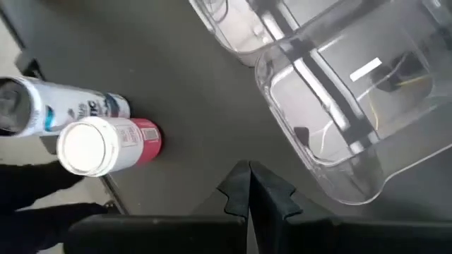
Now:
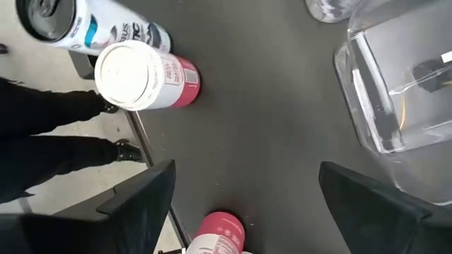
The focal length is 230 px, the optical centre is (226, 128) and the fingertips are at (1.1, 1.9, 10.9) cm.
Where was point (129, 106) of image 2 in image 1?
[93, 174]
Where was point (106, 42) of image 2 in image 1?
[66, 123]
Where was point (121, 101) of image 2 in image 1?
[86, 171]
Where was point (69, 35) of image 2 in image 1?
[29, 126]
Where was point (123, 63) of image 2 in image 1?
[81, 138]
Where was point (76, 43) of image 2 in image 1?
[36, 131]
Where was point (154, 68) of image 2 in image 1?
[109, 137]
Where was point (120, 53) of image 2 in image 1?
[78, 131]
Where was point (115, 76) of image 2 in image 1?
[76, 150]
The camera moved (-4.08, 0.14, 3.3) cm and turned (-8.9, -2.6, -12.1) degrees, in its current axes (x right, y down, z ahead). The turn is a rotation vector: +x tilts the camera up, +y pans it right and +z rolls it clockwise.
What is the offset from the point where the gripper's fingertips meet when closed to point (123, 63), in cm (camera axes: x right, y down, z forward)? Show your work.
Match in image 1: (81, 138)
Lens distortion: small
Without the rotation = (81, 138) rotated by (8.9, 2.6, 12.1) degrees = (98, 73)
Disparity in x = 98 - 123 = -25 px
Pixels from centre = 98 - 226 = -128 px
Depth = (focal length · move right - pixels from centre · move ahead) / disparity = (230 · (-4.08) - (-128) · 3.3) / (-25) = (-938.4 - (-422.4)) / (-25) = -516 / (-25) = 20.6 cm
Right of the camera ≈ -9.4 cm
Down from the camera ≈ -5.8 cm
From the fingertips = (right, down, depth) - fingertips = (-9.4, -5.8, 20.6) - (1.1, 1.9, 10.9) = (-10.5, -7.7, 9.7) cm
Between the fingers? no
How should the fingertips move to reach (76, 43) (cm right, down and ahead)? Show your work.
Match in image 1: (36, 131)
Lens distortion: small, but there's too little parallax to triangulate reliably
Depth ≈ 18.3 cm
Right of the camera ≈ -12.1 cm
Down from the camera ≈ -6.9 cm
From the fingertips = (right, down, depth) - fingertips = (-12.1, -6.9, 18.3) - (1.1, 1.9, 10.9) = (-13.2, -8.8, 7.4) cm
Between the fingers? no
